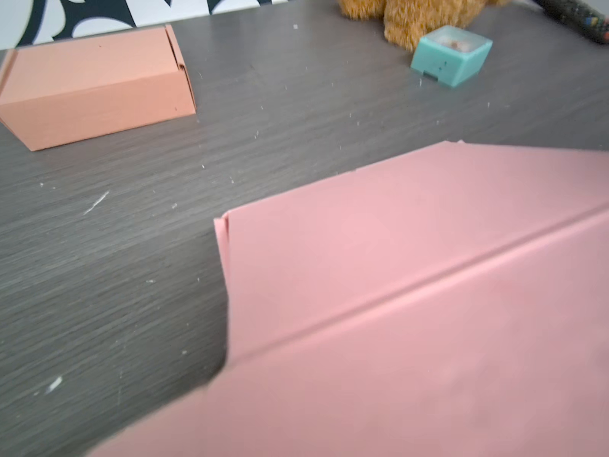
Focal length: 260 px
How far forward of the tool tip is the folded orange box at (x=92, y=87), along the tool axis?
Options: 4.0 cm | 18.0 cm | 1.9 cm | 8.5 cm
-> 18.0 cm
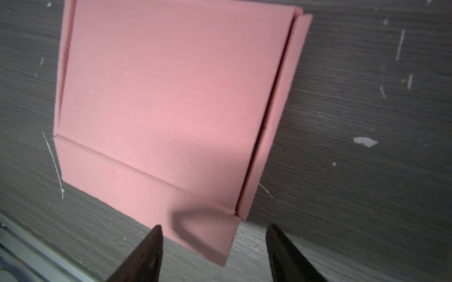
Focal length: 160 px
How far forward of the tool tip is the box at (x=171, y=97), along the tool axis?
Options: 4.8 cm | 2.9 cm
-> 2.9 cm
